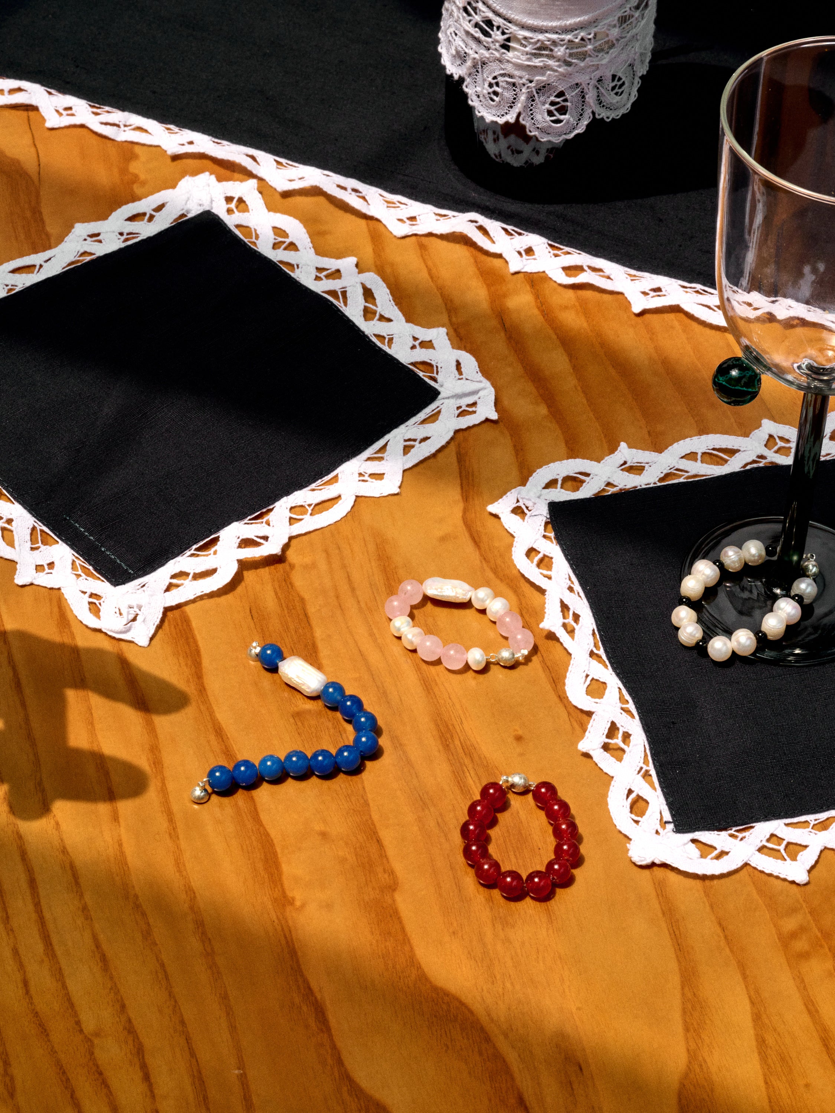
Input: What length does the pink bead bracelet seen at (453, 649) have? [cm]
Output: 4.8 cm
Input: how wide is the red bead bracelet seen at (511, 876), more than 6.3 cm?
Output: No
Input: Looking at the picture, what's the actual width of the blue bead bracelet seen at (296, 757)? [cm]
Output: 5.6 cm
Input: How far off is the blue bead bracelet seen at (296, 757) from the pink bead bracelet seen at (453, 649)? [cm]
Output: 6.1 cm
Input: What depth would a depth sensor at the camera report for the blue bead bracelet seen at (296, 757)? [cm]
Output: 48.7 cm
